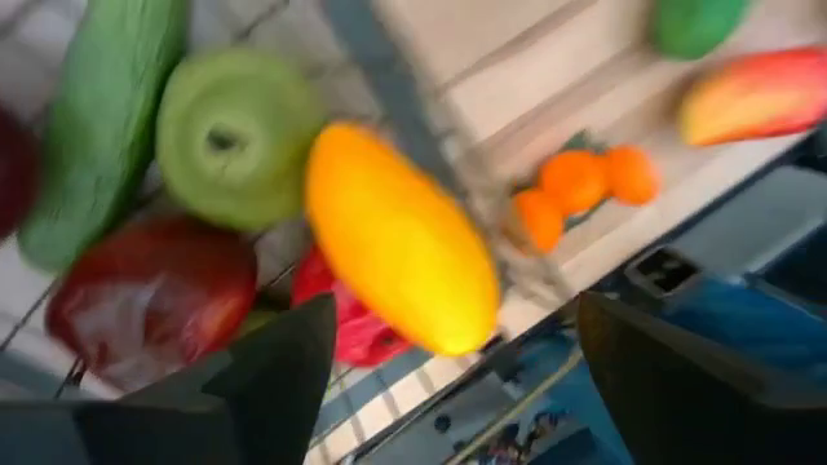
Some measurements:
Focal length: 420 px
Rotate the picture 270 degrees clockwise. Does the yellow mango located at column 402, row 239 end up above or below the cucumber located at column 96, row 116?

above

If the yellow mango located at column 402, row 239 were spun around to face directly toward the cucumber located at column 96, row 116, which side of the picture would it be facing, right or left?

left

